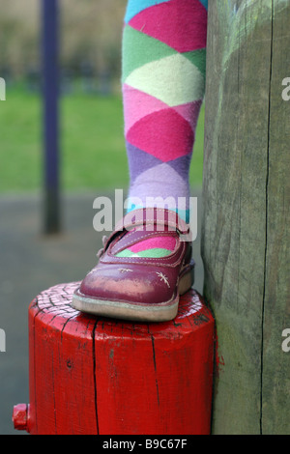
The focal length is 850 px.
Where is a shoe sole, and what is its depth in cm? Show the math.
Pixel: (135, 307)
Edges: (74, 308), (191, 286)
Size in the image = sqrt((191 - 74)^2 + (308 - 286)^2) = 119 px
Actual size ≈ 8.9 cm
Distance from the camera = focal length * actual size / size in the image = 850 * 8.9 / 119 = 63.6 cm
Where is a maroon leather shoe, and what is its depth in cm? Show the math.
Pixel: (139, 272)
Edges: (98, 314), (185, 223)
Size in the image = sqrt((185 - 98)^2 + (314 - 223)^2) = 126 px
Actual size ≈ 9.6 cm
Distance from the camera = focal length * actual size / size in the image = 850 * 9.6 / 126 = 64.8 cm
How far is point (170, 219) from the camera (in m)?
0.69
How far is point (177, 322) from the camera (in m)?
0.65
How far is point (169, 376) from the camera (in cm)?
63.7
